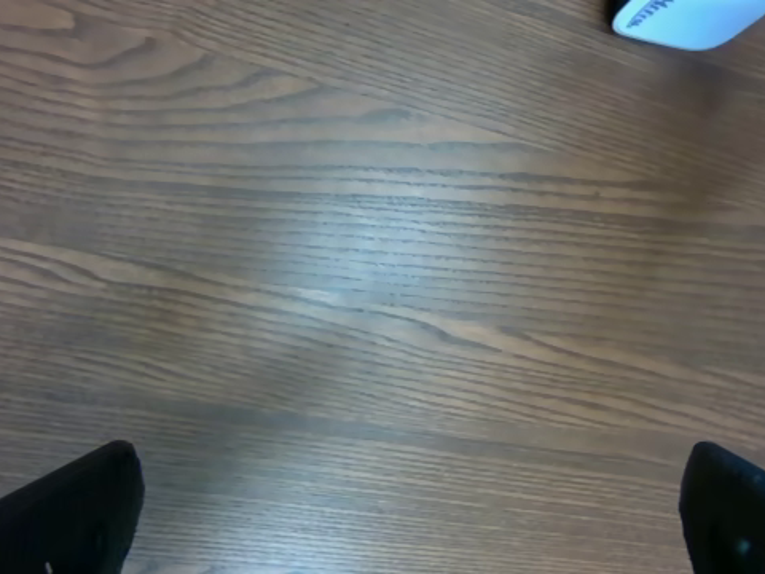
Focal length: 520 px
what in-plane offset gets the end effector aligned with the white barcode scanner located at column 689, row 24 in the wrist cam view Answer: right 18.4 centimeters / up 7.9 centimeters
Along the line the hand is pointing, how far ahead of the fingertips does the white barcode scanner located at column 689, row 24 lie? Answer: 29.9 centimeters
